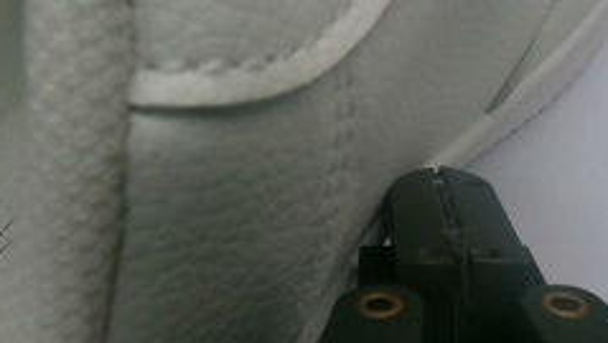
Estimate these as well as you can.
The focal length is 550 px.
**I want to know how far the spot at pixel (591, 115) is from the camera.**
0.140 m

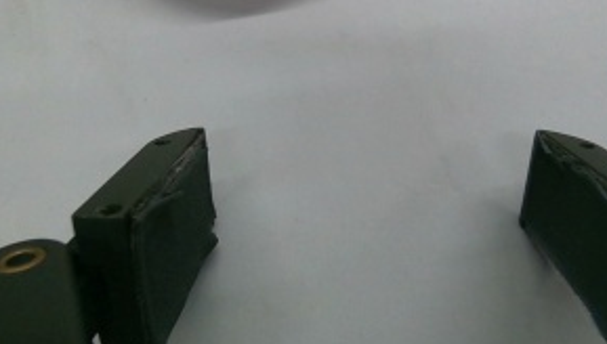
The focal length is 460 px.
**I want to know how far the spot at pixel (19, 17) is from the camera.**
0.141 m

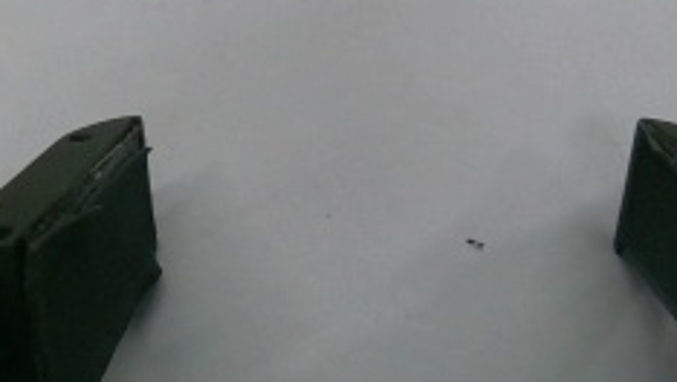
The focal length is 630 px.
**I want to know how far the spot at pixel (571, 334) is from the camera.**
0.098 m

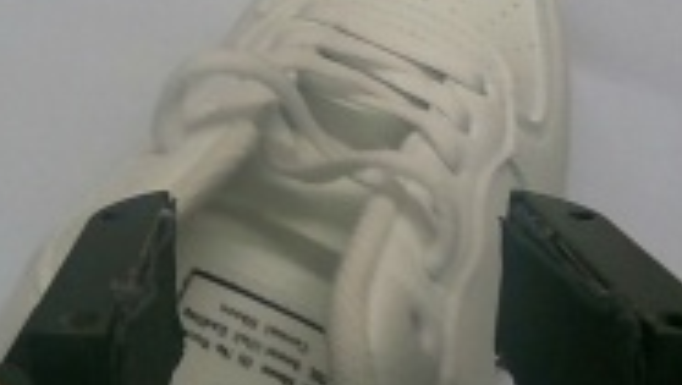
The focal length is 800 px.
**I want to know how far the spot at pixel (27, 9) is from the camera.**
0.264 m

